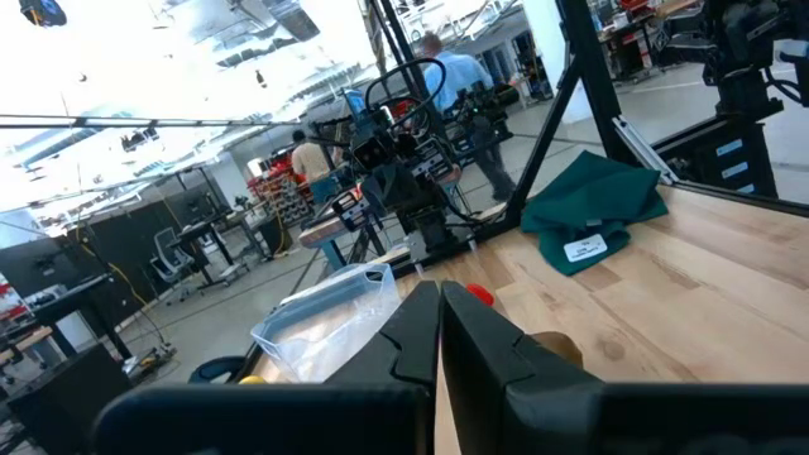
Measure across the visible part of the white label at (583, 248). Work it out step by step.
Real size ≈ 4.9 cm
Edge pixels: (567, 254), (603, 242)
Size in pixels = √((603 − 567)² + (254 − 242)²) = 38 px
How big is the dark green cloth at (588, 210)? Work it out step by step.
Real size ≈ 19.4 cm
Edge pixels: (540, 248), (643, 168)
Size in pixels = √((643 − 540)² + (248 − 168)²) = 130 px
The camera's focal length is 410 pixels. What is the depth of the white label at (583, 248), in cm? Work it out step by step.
Depth = focal length × real size / size in pixels = 410 × 4.9 / 38 = 52.9 cm
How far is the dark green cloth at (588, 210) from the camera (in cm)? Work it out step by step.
Depth = focal length × real size / size in pixels = 410 × 19.4 / 130 = 61.2 cm
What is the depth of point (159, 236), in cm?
487.0
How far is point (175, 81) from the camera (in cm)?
466.7
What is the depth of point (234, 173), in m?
5.233
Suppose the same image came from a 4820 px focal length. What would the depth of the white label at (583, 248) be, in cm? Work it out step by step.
Depth = focal length × real size / size in pixels = 4820 × 4.9 / 38 = 621.5 cm
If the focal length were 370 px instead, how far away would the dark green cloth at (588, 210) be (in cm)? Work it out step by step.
Depth = focal length × real size / size in pixels = 370 × 19.4 / 130 = 55.2 cm
